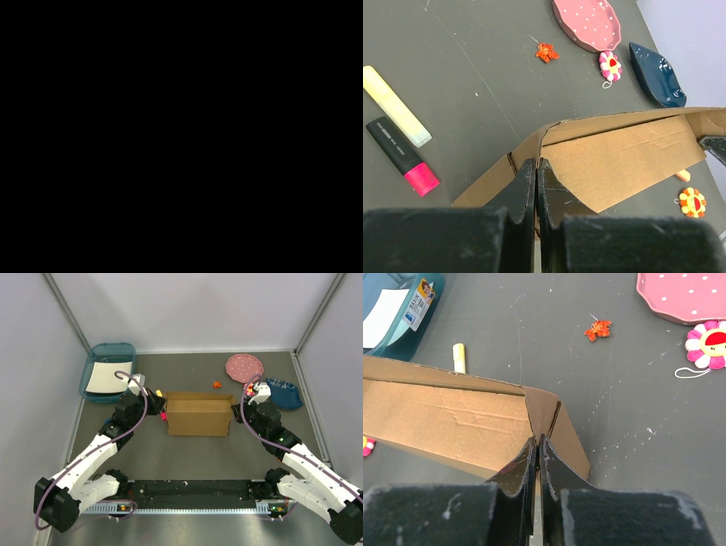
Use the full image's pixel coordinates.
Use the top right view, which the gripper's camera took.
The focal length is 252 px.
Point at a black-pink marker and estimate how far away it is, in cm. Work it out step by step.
Location: (402, 156)
Edge pixels: (375, 119), (430, 191)
Span in the image = √((430 - 375)² + (191 - 119)²) = 91 px
True span ≈ 10.5 cm
Depth = focal length × true span / span in the image = 252 × 10.5 / 91 = 29.1 cm
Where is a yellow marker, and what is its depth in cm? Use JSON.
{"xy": [391, 105], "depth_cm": 30.3}
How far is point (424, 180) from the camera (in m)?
0.293
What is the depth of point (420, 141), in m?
0.310
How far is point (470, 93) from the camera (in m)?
0.377
